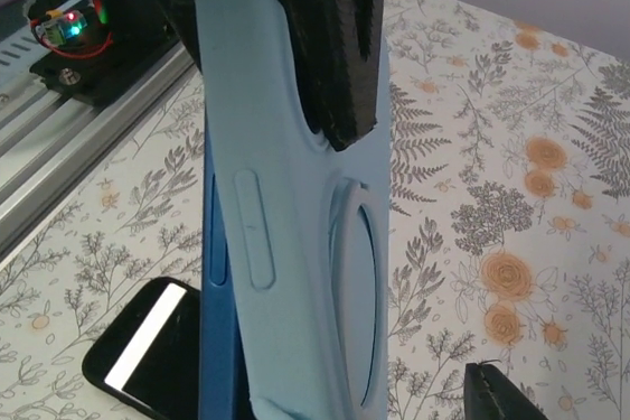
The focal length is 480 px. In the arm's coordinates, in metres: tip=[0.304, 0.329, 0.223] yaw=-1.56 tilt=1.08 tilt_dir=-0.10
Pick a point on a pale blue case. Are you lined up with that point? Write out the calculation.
Pale blue case: pixel (301, 193)
Going straight down, the gripper lands at: (388, 409)
Gap right in the picture ≈ -0.023 m
Gap up in the picture ≈ 0.018 m
Picture right, in the arm's axes = (cos(yaw), sin(yaw)) = (cos(-1.56), sin(-1.56)) = (0.011, -1.000)
Picture up, in the arm's axes = (-sin(yaw), cos(yaw)) = (1.000, 0.011)
Move = gap right × picture right + gap up × picture up = -0.023 × (0.011, -1.000) + 0.018 × (1.000, 0.011) = (0.018, 0.023) m
Goal = tip + move = (0.304, 0.329) + (0.018, 0.023) = (0.322, 0.352) m
Distance to move = √(0.018² + 0.023²) = 0.029 m
Lined up (within 0.02 m)? 0.029 ≥ 0.02, so no
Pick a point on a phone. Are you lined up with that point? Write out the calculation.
Phone: pixel (140, 361)
Going straight down, the gripper lands at: (388, 409)
Gap right in the picture ≈ -0.116 m
Gap up in the picture ≈ 0.070 m
Picture right, in the arm's axes = (cos(yaw), sin(yaw)) = (cos(-1.56), sin(-1.56)) = (0.011, -1.000)
Picture up, in the arm's axes = (-sin(yaw), cos(yaw)) = (1.000, 0.011)
Move = gap right × picture right + gap up × picture up = -0.116 × (0.011, -1.000) + 0.070 × (1.000, 0.011) = (0.069, 0.117) m
Goal = tip + move = (0.304, 0.329) + (0.069, 0.117) = (0.373, 0.446) m
Distance to move = √(0.069² + 0.117²) = 0.136 m
Lined up (within 0.02 m)? 0.136 ≥ 0.02, so no
